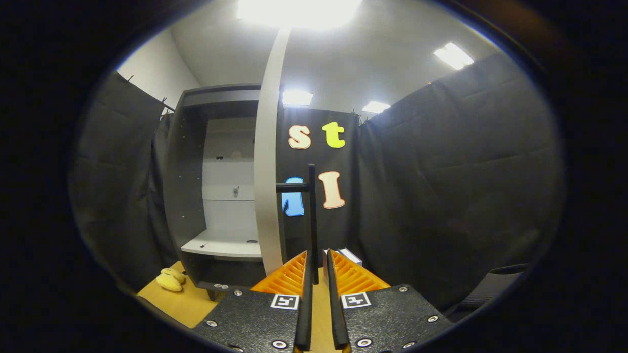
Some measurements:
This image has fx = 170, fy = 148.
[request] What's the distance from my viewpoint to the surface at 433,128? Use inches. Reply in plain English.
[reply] Measured from the camera, the surface at 433,128 is 26.6 inches away.
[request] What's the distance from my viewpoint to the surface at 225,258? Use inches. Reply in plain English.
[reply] Measured from the camera, the surface at 225,258 is 24.1 inches away.
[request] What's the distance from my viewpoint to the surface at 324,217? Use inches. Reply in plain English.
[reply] Measured from the camera, the surface at 324,217 is 46.6 inches away.
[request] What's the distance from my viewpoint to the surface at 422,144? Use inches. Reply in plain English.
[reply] Measured from the camera, the surface at 422,144 is 30.0 inches away.
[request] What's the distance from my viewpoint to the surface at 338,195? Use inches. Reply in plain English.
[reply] Measured from the camera, the surface at 338,195 is 50.0 inches away.
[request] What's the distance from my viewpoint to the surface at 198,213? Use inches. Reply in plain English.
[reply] Measured from the camera, the surface at 198,213 is 22.5 inches away.
